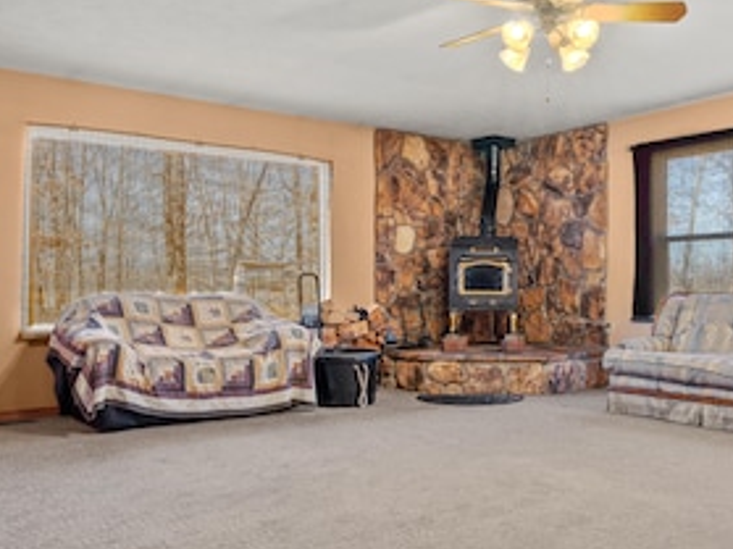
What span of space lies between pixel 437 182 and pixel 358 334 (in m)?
2.17

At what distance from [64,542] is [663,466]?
273 centimetres

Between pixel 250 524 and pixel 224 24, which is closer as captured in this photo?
pixel 250 524

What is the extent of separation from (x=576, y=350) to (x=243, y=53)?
3892mm

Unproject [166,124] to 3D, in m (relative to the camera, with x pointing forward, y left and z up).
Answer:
(6.52, 1.59, 1.21)

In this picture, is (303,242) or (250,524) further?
(303,242)

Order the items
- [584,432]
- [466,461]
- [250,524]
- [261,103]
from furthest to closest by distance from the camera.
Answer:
1. [261,103]
2. [584,432]
3. [466,461]
4. [250,524]

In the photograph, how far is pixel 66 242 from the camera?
6180 millimetres

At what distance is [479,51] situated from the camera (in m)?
5.10

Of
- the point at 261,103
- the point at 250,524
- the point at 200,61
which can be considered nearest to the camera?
the point at 250,524

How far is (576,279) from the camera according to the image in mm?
7356

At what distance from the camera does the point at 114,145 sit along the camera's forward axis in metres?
6.35

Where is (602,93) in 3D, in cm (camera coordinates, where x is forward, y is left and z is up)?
(605, -193, 147)

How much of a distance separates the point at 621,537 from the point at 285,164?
16.8 ft

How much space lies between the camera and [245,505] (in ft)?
10.7

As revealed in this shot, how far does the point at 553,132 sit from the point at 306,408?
3843 mm

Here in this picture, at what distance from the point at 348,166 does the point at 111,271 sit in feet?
7.70

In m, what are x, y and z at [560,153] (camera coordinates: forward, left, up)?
(7.59, -1.99, 1.22)

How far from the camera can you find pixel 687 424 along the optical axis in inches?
195

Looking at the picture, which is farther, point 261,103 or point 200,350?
point 261,103

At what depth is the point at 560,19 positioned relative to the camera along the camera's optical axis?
143 inches

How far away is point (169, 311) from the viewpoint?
19.4ft

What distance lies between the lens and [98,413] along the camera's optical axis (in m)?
5.02
